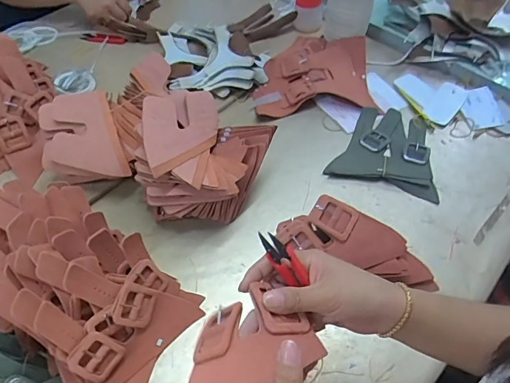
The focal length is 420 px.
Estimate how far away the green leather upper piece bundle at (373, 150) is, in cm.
72.5
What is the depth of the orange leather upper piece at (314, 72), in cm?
82.8
